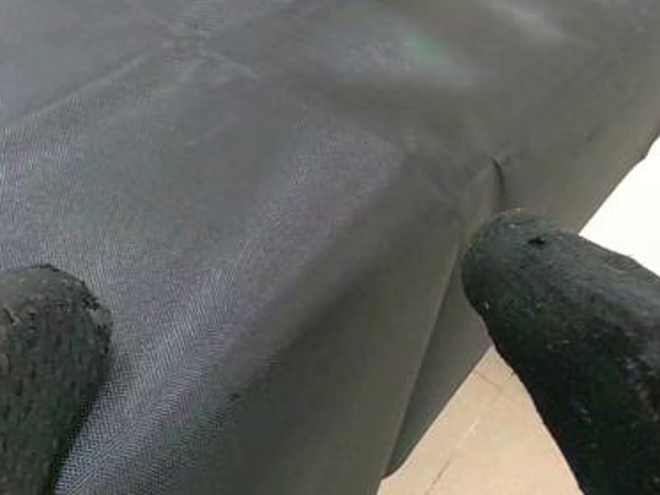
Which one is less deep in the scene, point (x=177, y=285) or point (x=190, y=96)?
Point (x=177, y=285).

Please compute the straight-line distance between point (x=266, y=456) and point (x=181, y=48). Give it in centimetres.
~10.3 cm.

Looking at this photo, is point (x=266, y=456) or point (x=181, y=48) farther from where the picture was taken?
Point (x=181, y=48).

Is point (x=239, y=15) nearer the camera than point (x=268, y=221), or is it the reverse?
Point (x=268, y=221).

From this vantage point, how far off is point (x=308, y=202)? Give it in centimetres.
~14.9 cm.

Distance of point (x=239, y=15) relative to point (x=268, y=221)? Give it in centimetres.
~7.8 cm.

